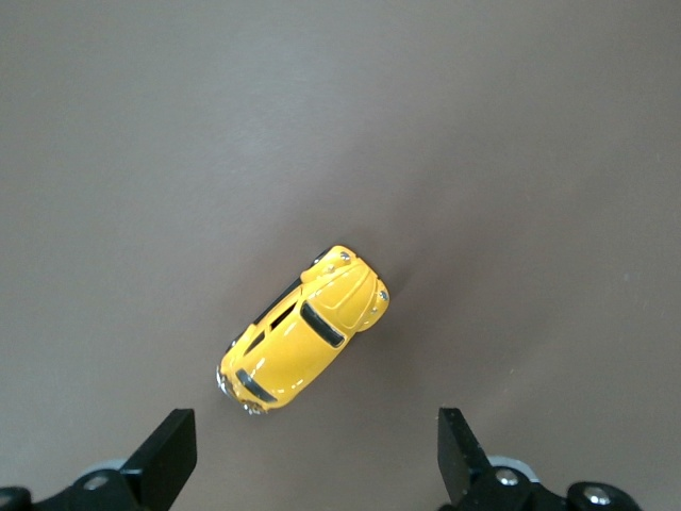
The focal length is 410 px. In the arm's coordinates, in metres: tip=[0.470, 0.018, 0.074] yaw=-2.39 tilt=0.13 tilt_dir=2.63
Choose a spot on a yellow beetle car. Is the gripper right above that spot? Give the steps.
Yellow beetle car: at (303, 329)
Where the gripper would land: (319, 363)
Error right in the picture: about -0.008 m
Error up in the picture: about 0.020 m
Picture right, in the arm's axes = (cos(yaw), sin(yaw)) = (cos(-2.39), sin(-2.39)) = (-0.731, -0.683)
Picture up, in the arm's axes = (-sin(yaw), cos(yaw)) = (0.683, -0.731)
Move = error right * picture right + error up * picture up = -0.008 * (-0.731, -0.683) + 0.020 * (0.683, -0.731) = (0.020, -0.009) m
Goal = tip + move = (0.470, 0.018) + (0.020, -0.009) = (0.490, 0.009) m
Distance to move = sqrt(0.020^2 + (-0.009)^2) = 0.022 m
Lined up (within 0.02 m)? 0.022 >= 0.02, so no
